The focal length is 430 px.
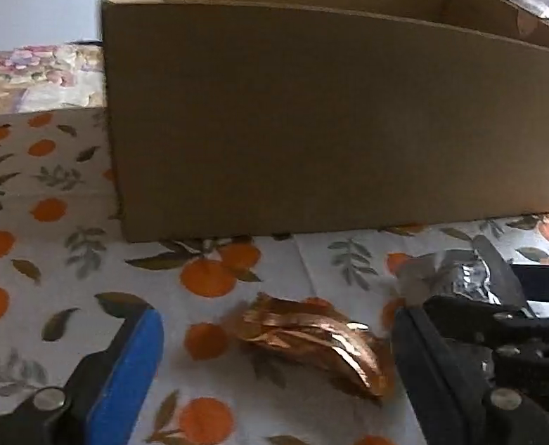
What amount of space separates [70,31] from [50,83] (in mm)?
1069

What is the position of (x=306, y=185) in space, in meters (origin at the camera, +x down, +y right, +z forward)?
(-0.018, 0.016, 0.210)

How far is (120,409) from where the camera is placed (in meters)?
0.085

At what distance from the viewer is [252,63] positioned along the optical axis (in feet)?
0.518

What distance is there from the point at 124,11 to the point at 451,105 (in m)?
0.152

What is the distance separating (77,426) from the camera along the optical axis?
0.230 ft

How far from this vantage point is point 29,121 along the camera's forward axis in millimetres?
295

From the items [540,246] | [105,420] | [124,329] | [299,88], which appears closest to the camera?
[105,420]

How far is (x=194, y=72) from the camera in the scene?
6.16 inches

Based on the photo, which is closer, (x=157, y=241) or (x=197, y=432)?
(x=197, y=432)

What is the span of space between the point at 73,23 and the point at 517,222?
1.981 metres

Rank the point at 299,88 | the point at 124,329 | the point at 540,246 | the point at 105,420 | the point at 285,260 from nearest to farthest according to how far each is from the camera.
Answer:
the point at 105,420, the point at 124,329, the point at 299,88, the point at 285,260, the point at 540,246

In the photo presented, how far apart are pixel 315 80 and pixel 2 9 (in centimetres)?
205.0

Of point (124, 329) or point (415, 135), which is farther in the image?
point (415, 135)

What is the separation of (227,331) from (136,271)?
0.056 m

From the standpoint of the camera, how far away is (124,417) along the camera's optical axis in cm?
8.6

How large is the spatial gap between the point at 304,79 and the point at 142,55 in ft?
0.213

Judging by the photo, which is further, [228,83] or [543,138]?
[543,138]

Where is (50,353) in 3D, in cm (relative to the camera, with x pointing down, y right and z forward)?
(5.7, -9.5, 16.1)

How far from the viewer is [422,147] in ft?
0.679

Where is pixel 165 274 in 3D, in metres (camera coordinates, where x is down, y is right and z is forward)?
(0.026, -0.053, 0.204)

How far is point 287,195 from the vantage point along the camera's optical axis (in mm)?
213

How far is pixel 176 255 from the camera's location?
21.4 cm
